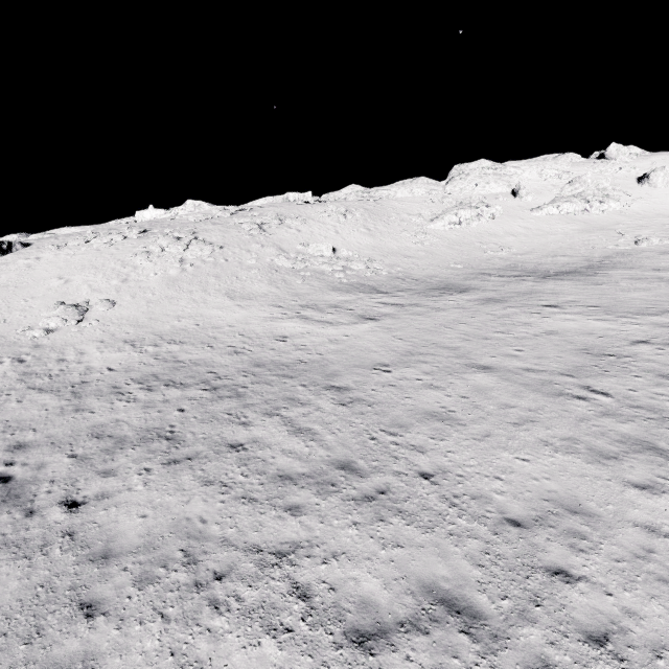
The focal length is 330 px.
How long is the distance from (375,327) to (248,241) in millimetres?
20899

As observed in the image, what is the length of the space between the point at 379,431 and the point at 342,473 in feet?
7.07

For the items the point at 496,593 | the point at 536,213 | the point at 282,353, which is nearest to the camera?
the point at 496,593

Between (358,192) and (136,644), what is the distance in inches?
2360

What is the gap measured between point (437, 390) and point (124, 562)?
35.2 feet

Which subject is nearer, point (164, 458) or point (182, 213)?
point (164, 458)

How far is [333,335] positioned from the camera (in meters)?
18.9

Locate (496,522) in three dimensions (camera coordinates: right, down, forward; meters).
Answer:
(3.81, 4.43, 7.89)

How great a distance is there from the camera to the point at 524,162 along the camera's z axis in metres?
64.7

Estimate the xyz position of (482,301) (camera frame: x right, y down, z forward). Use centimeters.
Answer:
(1023, -228, 2314)

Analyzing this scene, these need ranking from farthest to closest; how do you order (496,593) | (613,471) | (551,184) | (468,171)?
(468,171) > (551,184) > (613,471) > (496,593)

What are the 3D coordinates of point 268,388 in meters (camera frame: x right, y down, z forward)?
(-2.74, 2.22, 13.81)

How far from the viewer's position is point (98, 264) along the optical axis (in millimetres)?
30297

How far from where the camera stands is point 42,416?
42.8 feet

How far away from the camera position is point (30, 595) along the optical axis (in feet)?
21.7

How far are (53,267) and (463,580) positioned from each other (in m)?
38.5

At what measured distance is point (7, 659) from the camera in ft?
18.5

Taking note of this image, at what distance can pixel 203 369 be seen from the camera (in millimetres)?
15945

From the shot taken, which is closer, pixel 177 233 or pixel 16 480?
pixel 16 480

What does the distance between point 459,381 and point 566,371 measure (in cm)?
464

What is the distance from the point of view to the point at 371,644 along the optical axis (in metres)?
5.75

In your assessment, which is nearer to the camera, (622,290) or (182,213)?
(622,290)

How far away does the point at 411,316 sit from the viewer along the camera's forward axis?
21.2 meters
